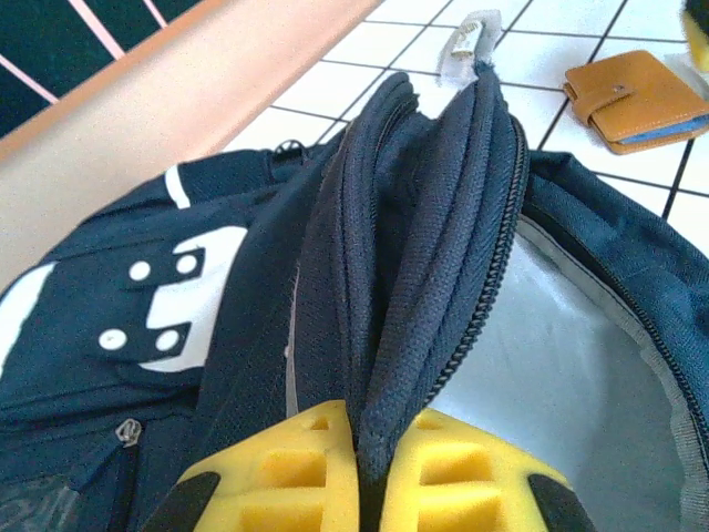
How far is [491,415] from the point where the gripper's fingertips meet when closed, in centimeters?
15.3

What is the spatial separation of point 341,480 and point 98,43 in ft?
1.447

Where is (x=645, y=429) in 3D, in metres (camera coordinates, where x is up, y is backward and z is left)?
(-0.075, -0.201, -0.136)

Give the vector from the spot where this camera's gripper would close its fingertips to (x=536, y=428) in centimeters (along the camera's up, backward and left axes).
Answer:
(-4.6, -12.4, -9.1)

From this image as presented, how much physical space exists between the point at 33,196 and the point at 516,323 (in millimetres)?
394

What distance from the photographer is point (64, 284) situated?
0.965ft

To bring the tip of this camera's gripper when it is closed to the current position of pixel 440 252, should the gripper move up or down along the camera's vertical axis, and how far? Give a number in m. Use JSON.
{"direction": "up", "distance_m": 0.037}

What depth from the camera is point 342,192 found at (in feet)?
0.324

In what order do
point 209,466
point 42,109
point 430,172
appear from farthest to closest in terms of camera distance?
point 42,109 > point 430,172 > point 209,466

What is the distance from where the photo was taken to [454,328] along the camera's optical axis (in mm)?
74

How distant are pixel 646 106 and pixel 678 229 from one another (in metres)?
0.116

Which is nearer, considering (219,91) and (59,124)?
(59,124)

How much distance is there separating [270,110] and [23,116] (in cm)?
23.3

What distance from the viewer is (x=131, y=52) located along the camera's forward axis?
0.398 metres

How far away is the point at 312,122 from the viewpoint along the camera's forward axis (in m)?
0.462

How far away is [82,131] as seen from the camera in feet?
1.259

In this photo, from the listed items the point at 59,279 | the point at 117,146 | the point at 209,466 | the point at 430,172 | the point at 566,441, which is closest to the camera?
the point at 209,466

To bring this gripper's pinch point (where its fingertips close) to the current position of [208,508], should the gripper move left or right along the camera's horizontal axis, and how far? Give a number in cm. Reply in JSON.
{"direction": "left", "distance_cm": 2.0}

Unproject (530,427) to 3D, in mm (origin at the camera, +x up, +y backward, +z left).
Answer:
(-80, -219, -89)

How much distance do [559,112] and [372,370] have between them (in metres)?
0.390

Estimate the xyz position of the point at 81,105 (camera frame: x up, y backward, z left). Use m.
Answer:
(0.141, -0.377, 0.236)

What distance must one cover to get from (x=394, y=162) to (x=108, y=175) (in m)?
0.389

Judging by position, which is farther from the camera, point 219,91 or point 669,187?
point 219,91

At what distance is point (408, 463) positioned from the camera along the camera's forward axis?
68 mm

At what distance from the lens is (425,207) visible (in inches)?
3.31

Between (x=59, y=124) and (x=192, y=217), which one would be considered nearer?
(x=192, y=217)

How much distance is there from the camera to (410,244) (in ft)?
0.267
